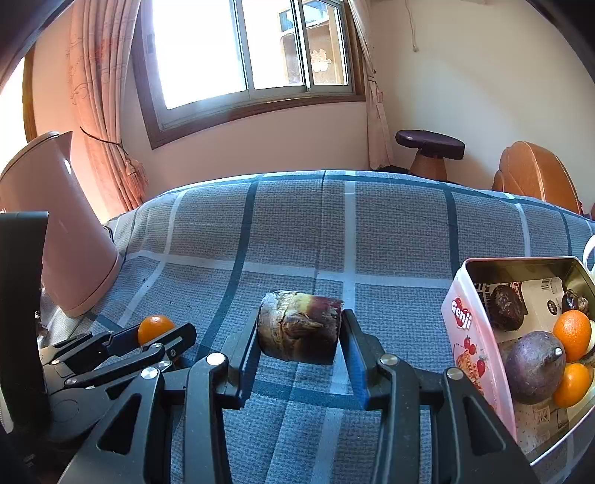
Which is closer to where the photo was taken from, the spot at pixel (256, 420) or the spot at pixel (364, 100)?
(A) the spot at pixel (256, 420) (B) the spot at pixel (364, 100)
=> (A)
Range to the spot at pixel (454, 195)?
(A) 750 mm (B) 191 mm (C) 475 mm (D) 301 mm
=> (B)
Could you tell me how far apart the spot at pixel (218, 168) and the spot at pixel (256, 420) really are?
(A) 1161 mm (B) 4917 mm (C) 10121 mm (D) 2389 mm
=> (A)
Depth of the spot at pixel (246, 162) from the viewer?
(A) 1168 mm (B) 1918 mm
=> (A)
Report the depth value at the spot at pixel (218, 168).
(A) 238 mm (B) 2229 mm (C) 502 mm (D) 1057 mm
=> (D)
